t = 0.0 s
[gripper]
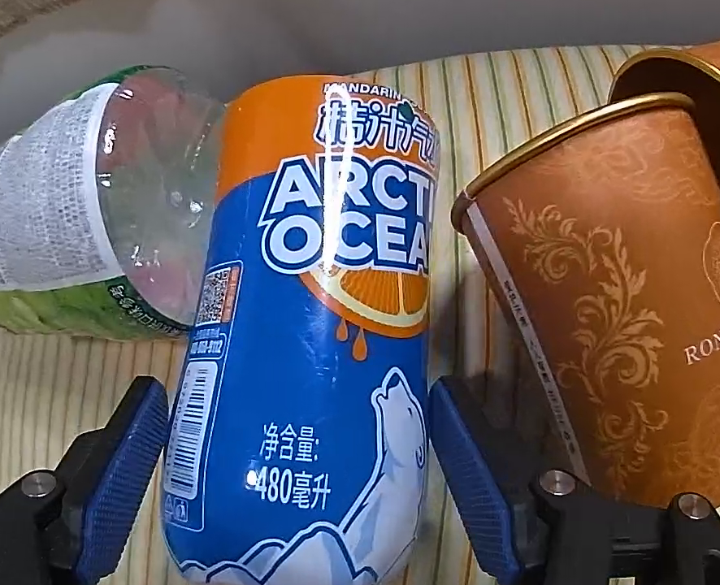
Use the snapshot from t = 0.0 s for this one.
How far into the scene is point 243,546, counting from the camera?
3.4 in
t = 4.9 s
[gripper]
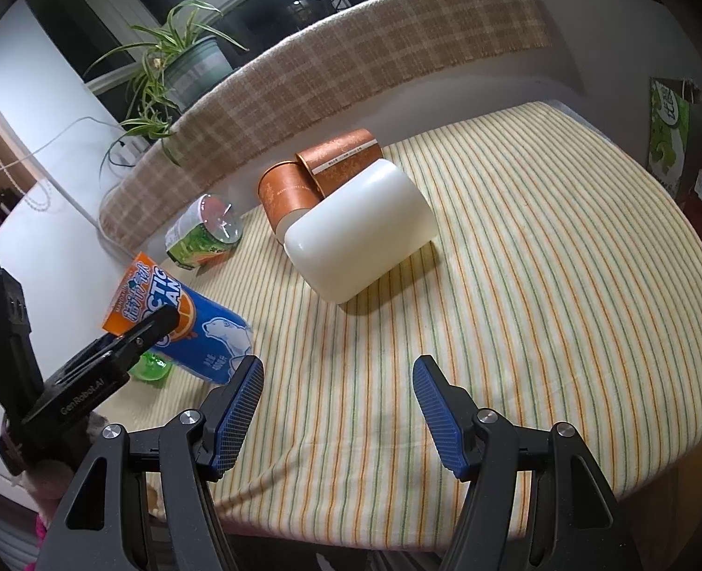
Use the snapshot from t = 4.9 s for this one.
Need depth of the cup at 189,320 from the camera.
7.1 in
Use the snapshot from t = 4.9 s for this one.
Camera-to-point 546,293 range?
6.1 in
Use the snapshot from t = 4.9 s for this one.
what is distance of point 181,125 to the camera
13.4 in
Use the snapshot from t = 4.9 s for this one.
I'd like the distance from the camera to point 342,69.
11.9 in
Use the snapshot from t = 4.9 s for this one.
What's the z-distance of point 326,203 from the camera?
7.7 in
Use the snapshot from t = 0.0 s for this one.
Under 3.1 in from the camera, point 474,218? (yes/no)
No
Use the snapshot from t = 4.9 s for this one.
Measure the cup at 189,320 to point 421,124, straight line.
15.2 in
